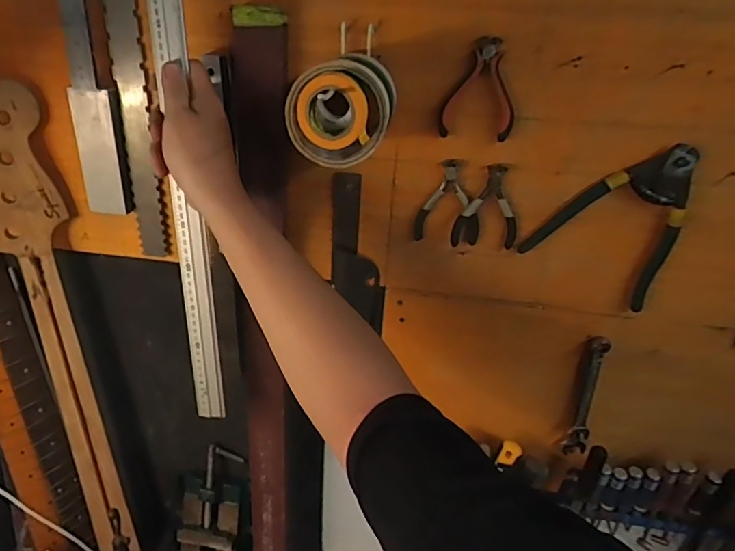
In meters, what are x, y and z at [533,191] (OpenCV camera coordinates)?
(0.183, -0.094, 0.584)

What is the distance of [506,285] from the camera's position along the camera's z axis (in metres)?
0.64

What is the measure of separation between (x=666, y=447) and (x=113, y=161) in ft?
2.69

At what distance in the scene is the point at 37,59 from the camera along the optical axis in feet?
1.88

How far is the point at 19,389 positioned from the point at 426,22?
0.78m

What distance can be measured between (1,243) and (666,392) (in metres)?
0.88

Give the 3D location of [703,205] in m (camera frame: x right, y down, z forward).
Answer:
(0.346, -0.072, 0.556)

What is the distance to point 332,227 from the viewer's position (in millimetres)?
628

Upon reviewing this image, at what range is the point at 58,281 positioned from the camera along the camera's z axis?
669 mm

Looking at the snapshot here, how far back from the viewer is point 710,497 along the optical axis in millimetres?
702

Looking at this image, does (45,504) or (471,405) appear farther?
(45,504)

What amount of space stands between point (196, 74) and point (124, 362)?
1.667 ft

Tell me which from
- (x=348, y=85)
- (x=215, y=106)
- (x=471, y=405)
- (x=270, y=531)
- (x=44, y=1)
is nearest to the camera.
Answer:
(x=348, y=85)

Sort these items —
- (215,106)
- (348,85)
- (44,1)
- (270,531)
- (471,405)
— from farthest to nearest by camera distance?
(270,531) > (471,405) > (44,1) > (215,106) > (348,85)

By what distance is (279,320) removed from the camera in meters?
0.48

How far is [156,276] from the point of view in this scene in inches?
28.77

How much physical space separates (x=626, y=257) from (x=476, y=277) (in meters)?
0.17

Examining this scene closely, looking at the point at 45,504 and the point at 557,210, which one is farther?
the point at 45,504

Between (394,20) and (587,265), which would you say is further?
(587,265)

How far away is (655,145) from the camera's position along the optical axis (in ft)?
1.80

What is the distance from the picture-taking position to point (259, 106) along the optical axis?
548 millimetres

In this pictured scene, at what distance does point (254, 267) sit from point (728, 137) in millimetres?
511

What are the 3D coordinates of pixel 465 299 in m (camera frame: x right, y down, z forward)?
(0.122, 0.030, 0.654)
